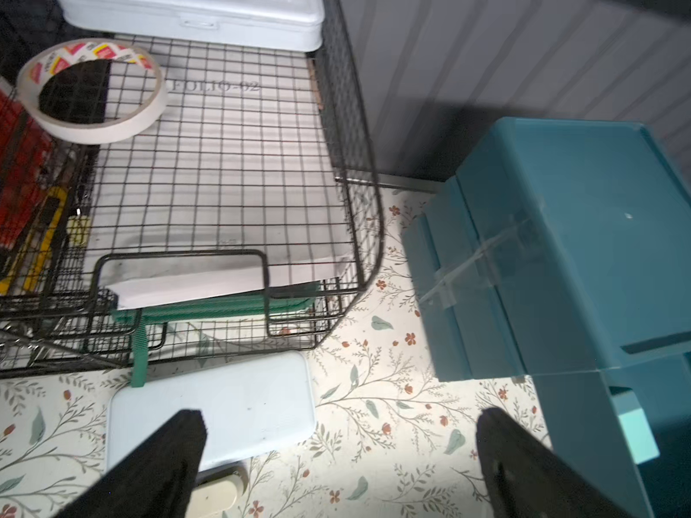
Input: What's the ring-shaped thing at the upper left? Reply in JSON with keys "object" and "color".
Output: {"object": "roll of tape", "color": "white"}
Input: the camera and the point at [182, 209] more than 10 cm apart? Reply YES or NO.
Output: YES.
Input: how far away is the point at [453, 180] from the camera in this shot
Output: Approximately 32.4 cm.
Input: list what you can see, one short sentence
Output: A black wire basket holding papers and a roll of tape, white cases, a teal plastic box or drawer unit, and two dark gripper fingers.
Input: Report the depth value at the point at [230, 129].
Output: Approximately 21.5 cm.
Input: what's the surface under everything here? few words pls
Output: White covering with a floral and leaf print
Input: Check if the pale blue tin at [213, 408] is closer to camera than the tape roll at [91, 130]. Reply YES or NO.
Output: NO.
